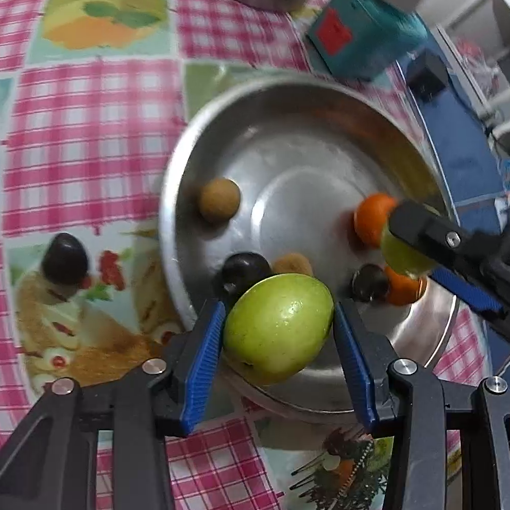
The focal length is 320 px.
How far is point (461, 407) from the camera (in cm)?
6.1
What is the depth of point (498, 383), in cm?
6.1
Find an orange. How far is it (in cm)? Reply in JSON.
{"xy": [371, 215], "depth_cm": 20.8}
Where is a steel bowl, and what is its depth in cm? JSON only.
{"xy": [302, 145], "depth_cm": 23.1}
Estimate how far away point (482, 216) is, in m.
0.333
